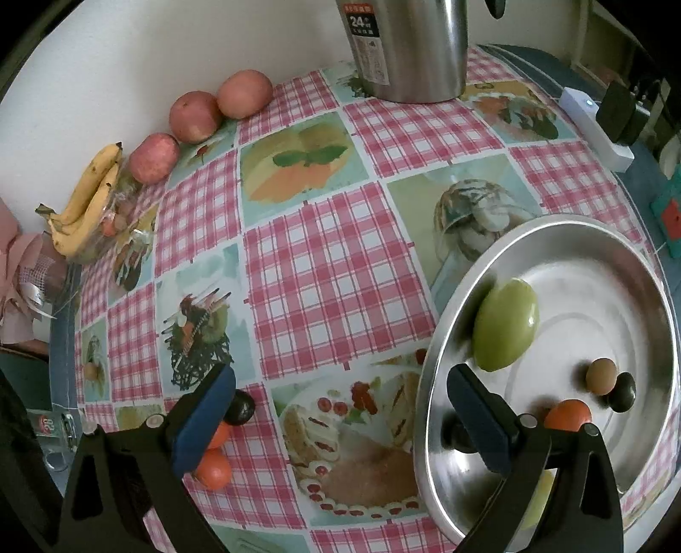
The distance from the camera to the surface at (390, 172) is 7.6 inches.
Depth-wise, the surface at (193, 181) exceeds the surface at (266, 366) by 3.2 inches.
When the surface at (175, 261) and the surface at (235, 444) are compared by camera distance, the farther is the surface at (175, 261).
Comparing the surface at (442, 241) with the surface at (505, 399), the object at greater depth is the surface at (442, 241).
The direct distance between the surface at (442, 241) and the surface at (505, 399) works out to 4.5 inches.
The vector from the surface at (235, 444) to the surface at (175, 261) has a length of 7.3 inches.
